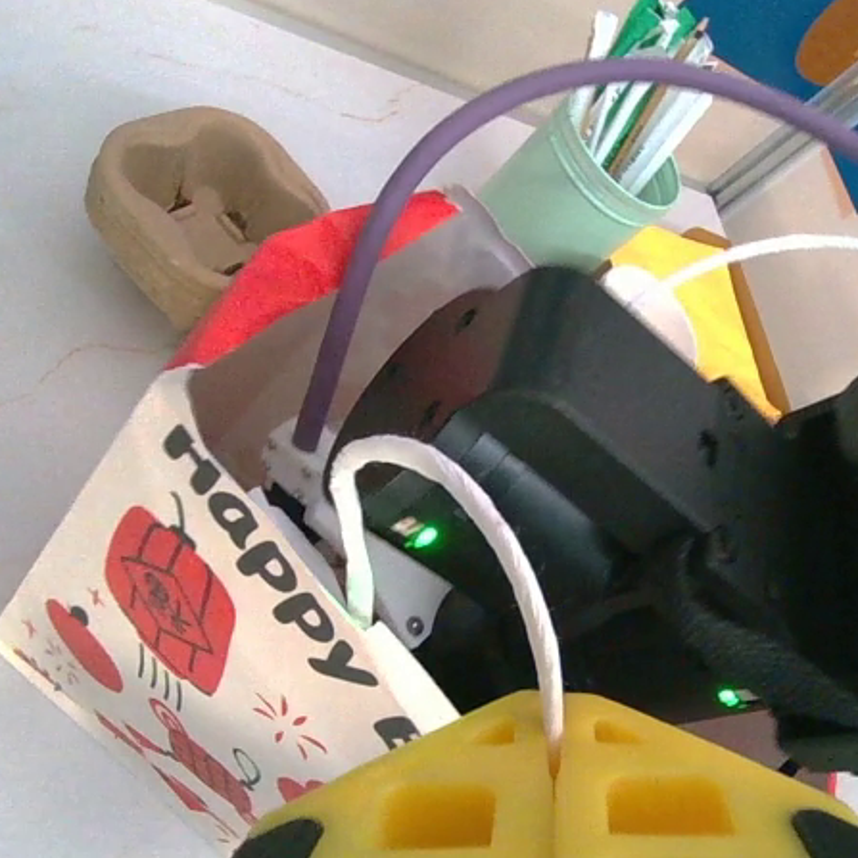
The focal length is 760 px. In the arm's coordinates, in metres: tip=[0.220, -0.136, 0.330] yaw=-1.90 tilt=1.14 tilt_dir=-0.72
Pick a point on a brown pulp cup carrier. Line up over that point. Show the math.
Brown pulp cup carrier: pixel (190, 185)
Spot straight below the gripper: (66, 856)
Gap right in the picture ≈ -0.041 m, after correcting for the viewing angle (in raw pixels, the point is right of the landing spot)
Gap up in the picture ≈ 0.322 m
Picture right, in the arm's axes = (cos(yaw), sin(yaw)) = (cos(-1.90), sin(-1.90)) = (-0.323, -0.946)
Picture up, in the arm's axes = (-sin(yaw), cos(yaw)) = (0.946, -0.323)
Move = gap right × picture right + gap up × picture up = -0.041 × (-0.323, -0.946) + 0.322 × (0.946, -0.323) = (0.318, -0.065) m
Goal = tip + move = (0.220, -0.136) + (0.318, -0.065) = (0.538, -0.201) m
Distance to move = √(0.318² + (-0.065)²) = 0.325 m
Lined up before moving (within 0.02 m)? 0.325 ≥ 0.02, so no
